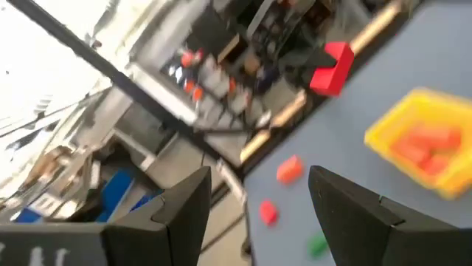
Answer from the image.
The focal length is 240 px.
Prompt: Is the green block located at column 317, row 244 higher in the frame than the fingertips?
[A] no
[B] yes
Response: A

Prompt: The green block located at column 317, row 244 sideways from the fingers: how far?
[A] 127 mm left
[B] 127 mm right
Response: B

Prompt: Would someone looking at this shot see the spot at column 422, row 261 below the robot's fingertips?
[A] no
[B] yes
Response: B

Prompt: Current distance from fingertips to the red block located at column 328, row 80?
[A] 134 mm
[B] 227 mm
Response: B

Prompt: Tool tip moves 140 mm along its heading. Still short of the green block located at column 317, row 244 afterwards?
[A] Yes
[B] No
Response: A

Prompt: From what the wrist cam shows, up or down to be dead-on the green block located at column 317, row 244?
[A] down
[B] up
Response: A

